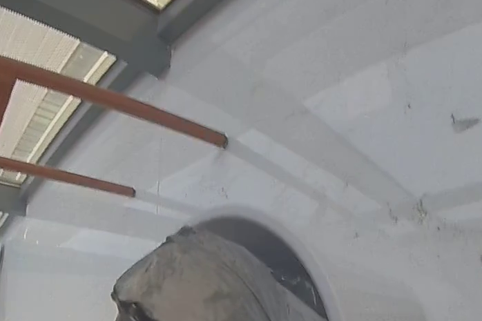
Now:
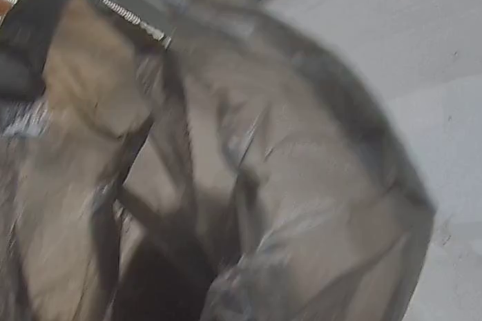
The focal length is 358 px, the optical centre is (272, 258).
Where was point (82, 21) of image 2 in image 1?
moved
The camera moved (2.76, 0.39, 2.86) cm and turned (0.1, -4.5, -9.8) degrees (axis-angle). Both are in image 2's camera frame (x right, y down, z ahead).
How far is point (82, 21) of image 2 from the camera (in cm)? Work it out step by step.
In image 1: it moved, so can't triangulate
Depth by eye ≈ 13.0 cm
